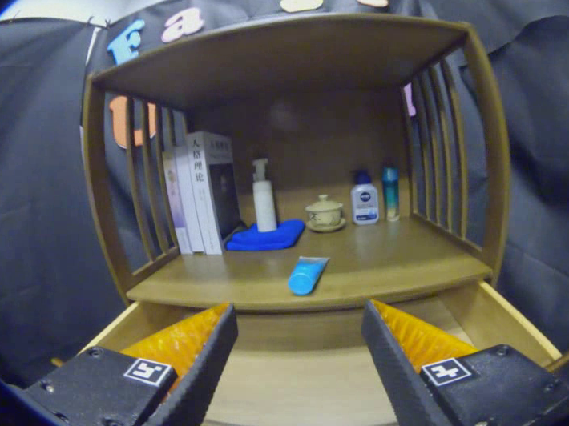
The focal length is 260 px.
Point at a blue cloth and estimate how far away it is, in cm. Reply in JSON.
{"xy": [252, 240], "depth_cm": 48.8}
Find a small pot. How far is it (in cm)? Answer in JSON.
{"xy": [324, 210], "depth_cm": 53.7}
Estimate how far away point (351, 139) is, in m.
0.58
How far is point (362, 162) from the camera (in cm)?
59.1
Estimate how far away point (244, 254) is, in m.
0.47
